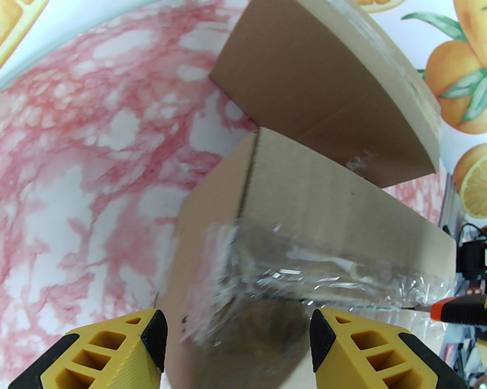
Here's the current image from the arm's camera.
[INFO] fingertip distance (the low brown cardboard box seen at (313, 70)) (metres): 0.20
